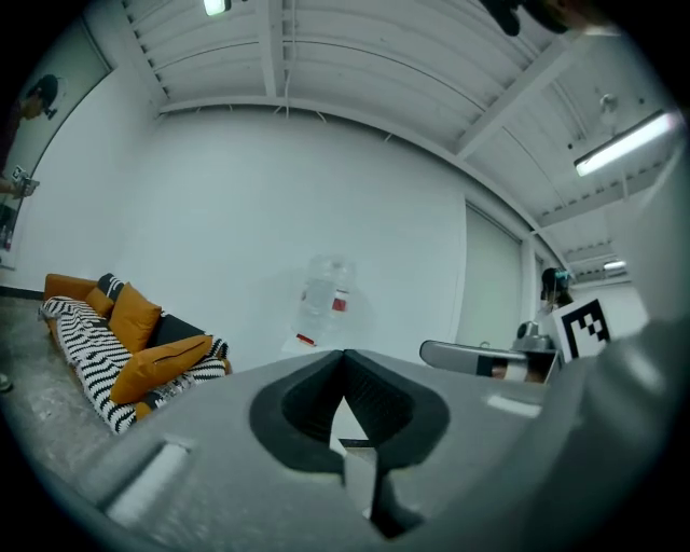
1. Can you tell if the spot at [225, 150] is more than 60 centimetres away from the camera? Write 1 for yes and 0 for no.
1
